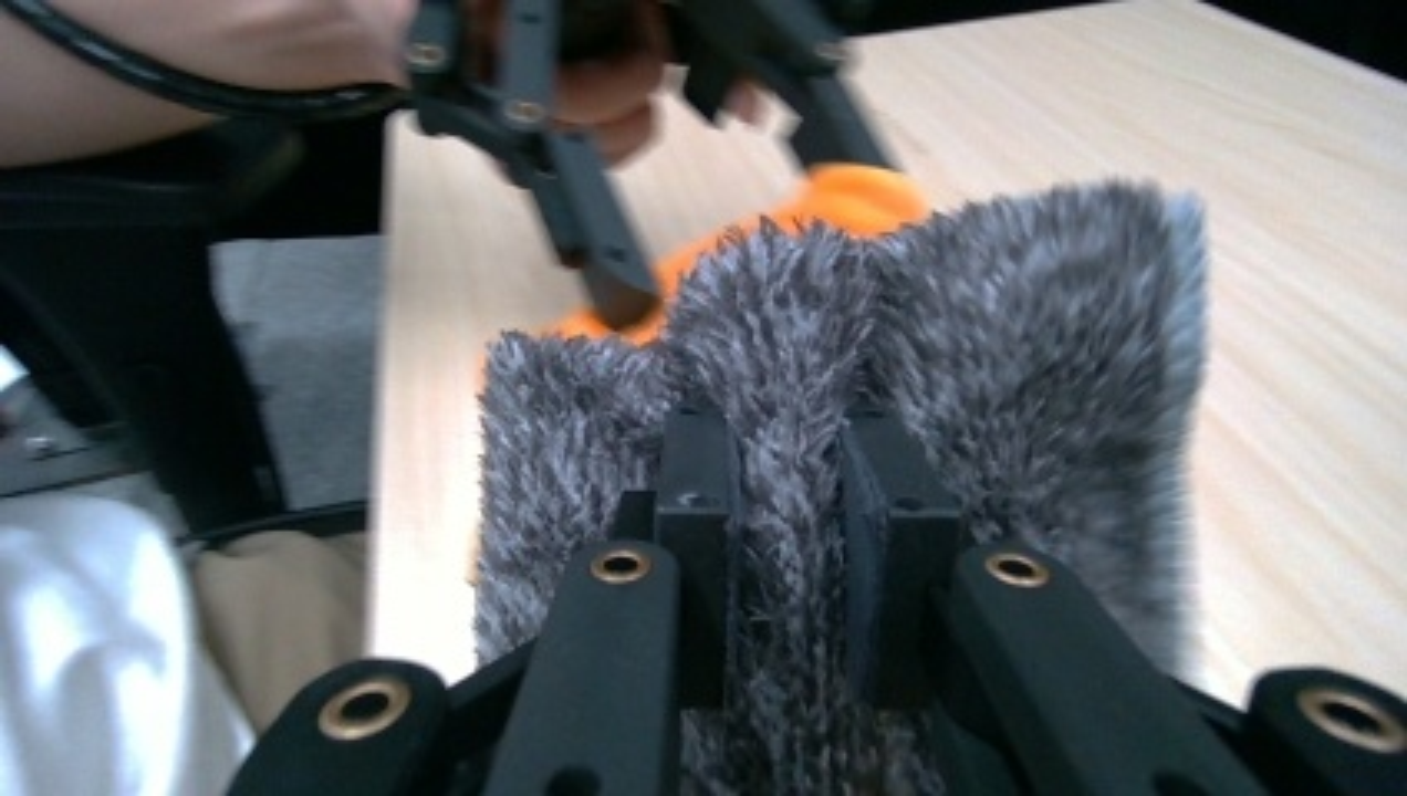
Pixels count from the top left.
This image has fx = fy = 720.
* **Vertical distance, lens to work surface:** 19.1 centimetres
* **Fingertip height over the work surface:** 10.7 centimetres
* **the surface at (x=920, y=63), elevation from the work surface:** 0.0 centimetres
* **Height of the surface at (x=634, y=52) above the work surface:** 11.7 centimetres
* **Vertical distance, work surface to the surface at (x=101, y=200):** 4.7 centimetres
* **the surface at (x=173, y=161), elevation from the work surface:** 5.2 centimetres
